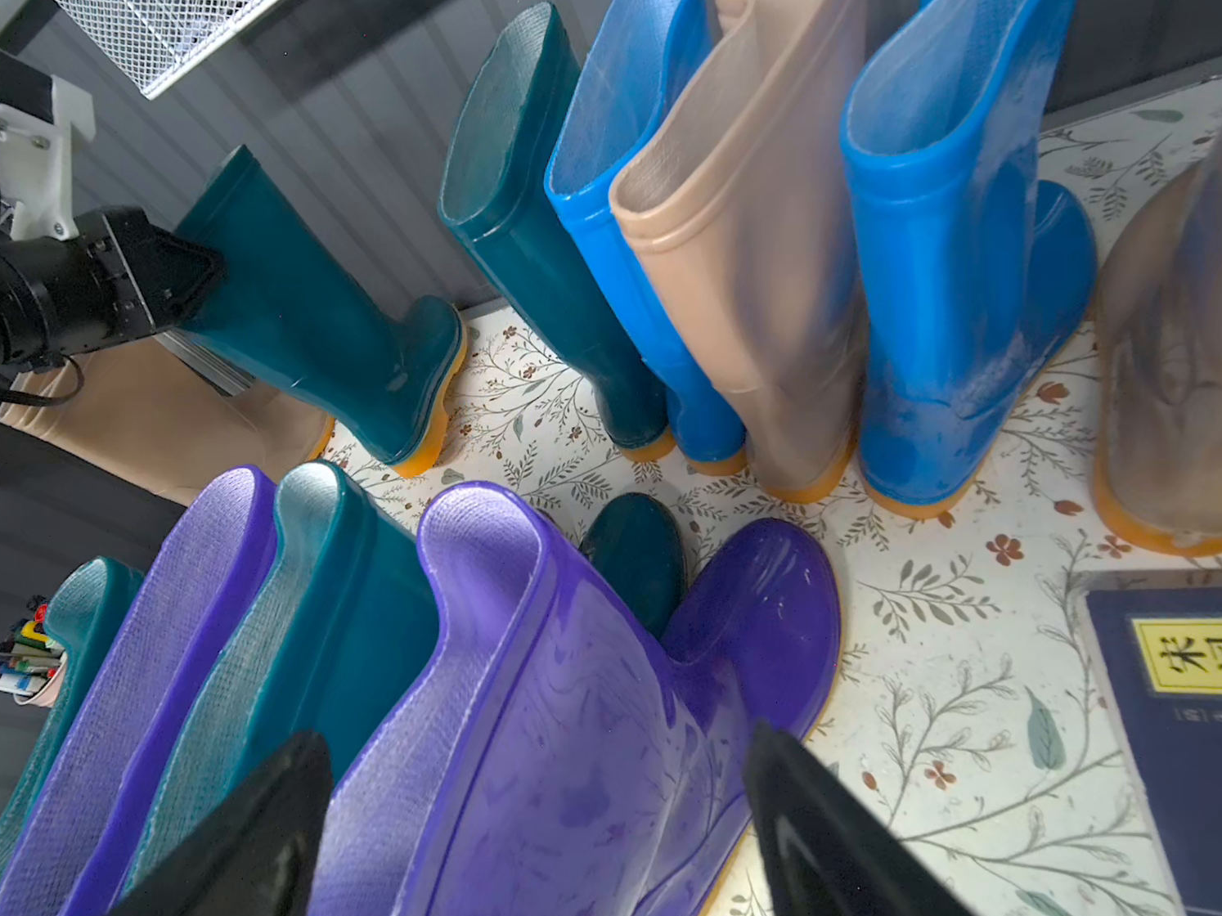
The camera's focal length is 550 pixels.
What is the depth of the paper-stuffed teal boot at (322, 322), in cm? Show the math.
Real size ≈ 27.4 cm
Endpoints: (185, 217), (446, 417)
Apparent size = √((446 - 185)² + (417 - 217)²) = 329 px
Distance = focal length · real size / apparent size = 550 · 27.4 / 329 = 45.8 cm
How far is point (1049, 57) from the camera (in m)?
0.177
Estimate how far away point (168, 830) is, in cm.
15.7
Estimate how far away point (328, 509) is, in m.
0.185
